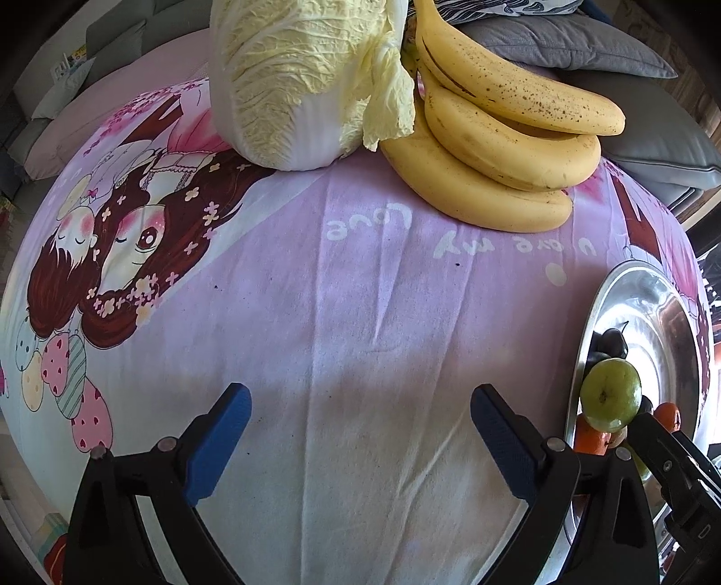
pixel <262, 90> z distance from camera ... 95 mm
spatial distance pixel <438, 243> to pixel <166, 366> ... 186 mm
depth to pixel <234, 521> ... 110 mm
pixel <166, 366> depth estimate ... 137 mm
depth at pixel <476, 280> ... 157 mm
